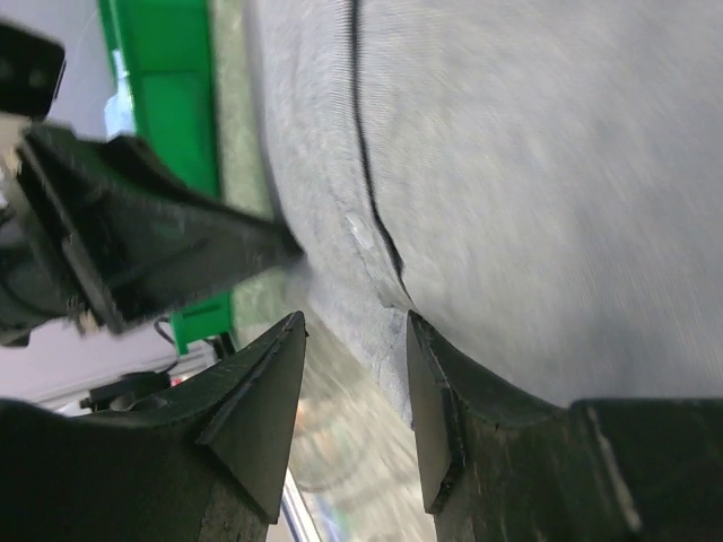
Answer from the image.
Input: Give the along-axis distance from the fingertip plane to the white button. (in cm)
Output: 4.6
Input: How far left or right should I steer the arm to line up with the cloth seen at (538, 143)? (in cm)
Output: 4.4 to the right
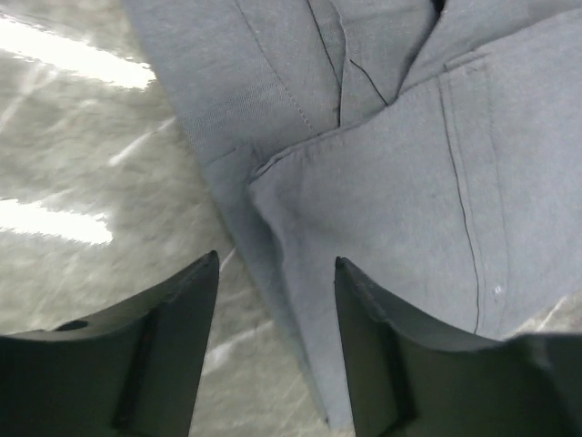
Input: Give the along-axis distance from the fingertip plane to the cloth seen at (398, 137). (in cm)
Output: 9.6
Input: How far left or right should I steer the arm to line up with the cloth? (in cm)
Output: 7.1 to the right
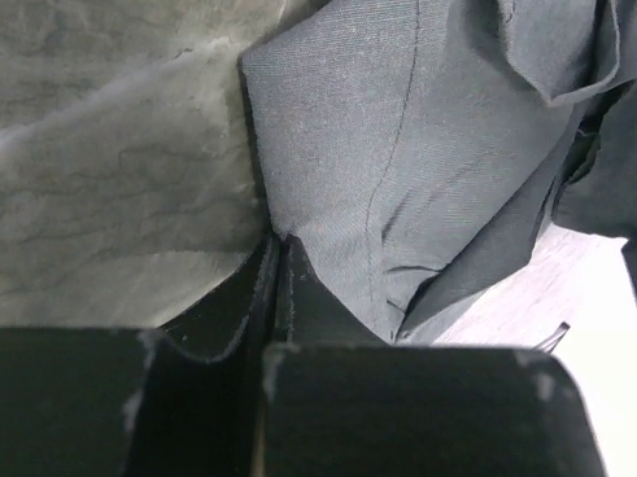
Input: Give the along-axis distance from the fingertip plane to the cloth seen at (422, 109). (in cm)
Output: 3.1
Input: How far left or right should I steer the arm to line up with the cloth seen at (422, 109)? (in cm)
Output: 4.0 to the right
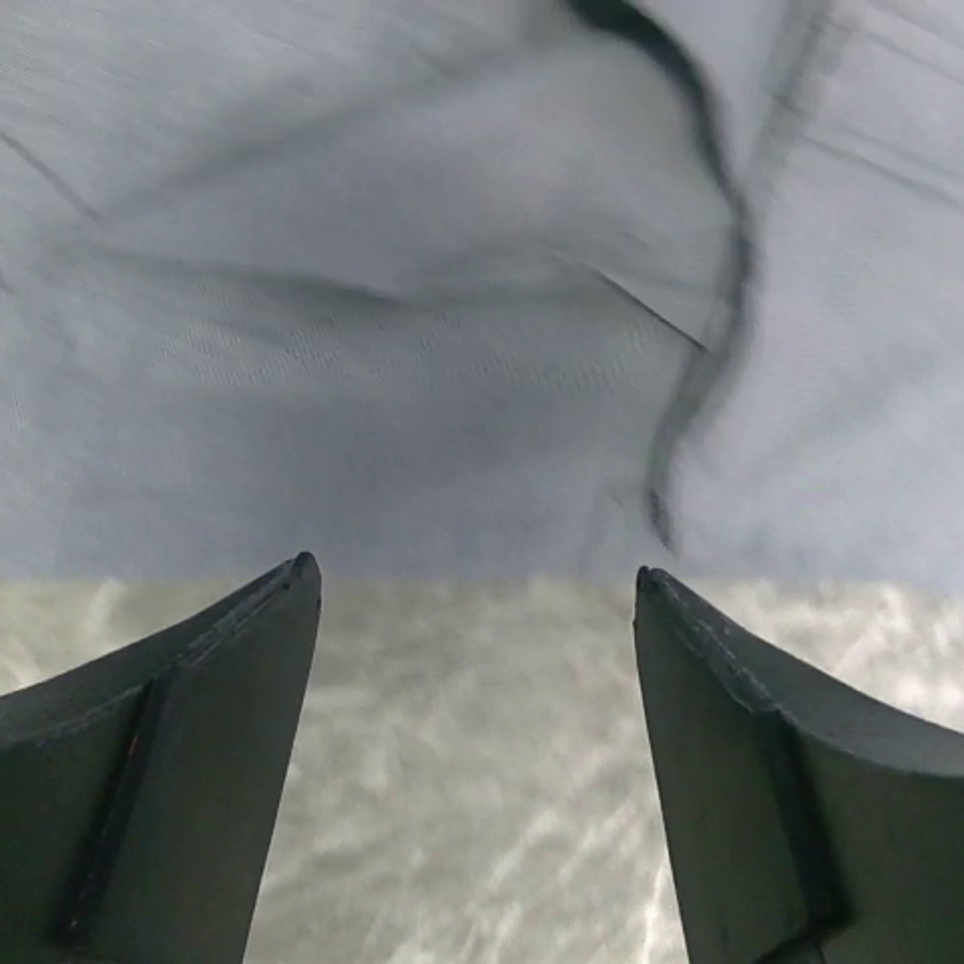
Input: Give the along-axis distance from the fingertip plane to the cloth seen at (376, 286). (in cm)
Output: 7.7
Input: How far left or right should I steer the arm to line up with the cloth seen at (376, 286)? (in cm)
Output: 2.6 to the left
